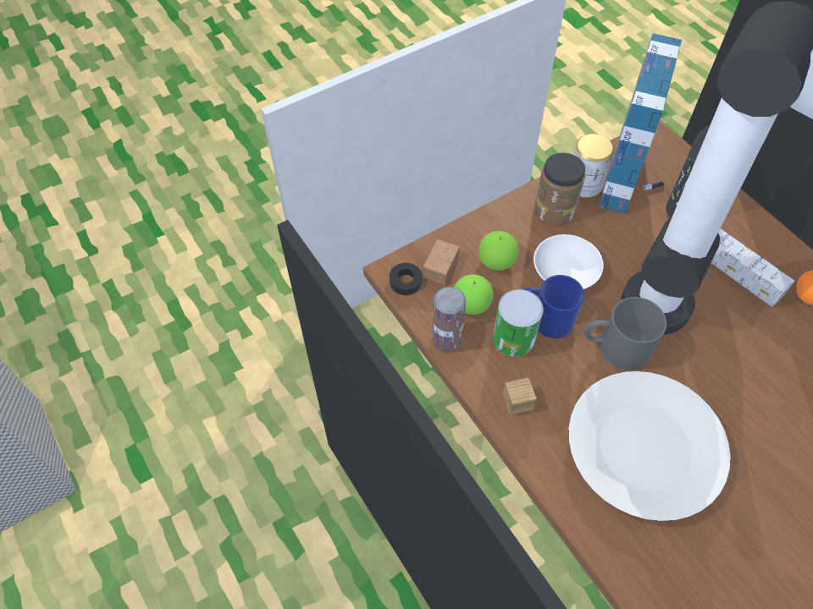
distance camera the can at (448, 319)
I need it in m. It's 1.23 m away.
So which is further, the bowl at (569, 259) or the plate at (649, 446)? The bowl is more distant.
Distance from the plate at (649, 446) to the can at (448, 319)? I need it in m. 0.39 m
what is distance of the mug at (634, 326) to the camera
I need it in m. About 1.34 m from the camera.
